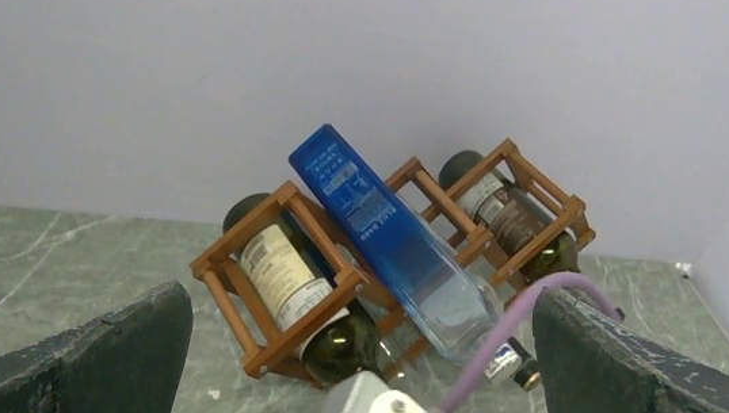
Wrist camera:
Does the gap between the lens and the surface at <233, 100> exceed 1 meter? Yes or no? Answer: No.
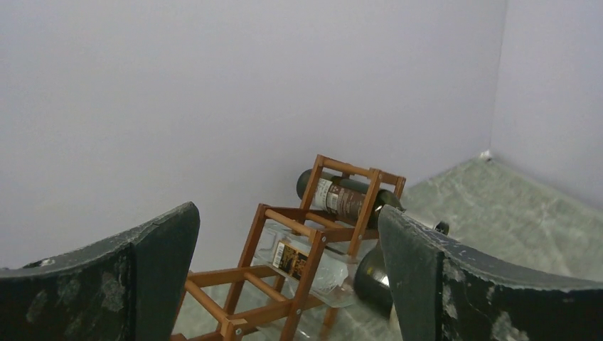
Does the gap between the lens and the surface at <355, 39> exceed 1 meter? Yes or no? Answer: No.
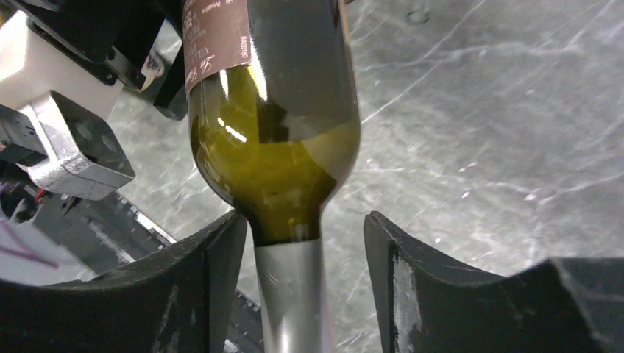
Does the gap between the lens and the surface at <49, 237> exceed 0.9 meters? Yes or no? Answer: No.
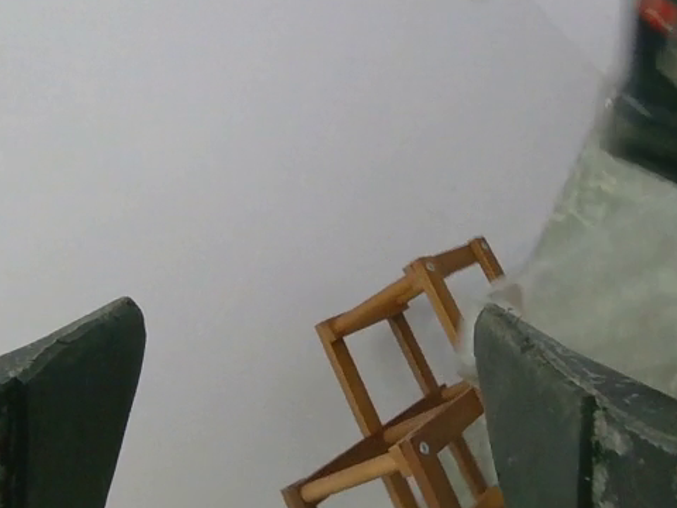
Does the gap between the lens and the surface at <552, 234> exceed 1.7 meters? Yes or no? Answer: No.
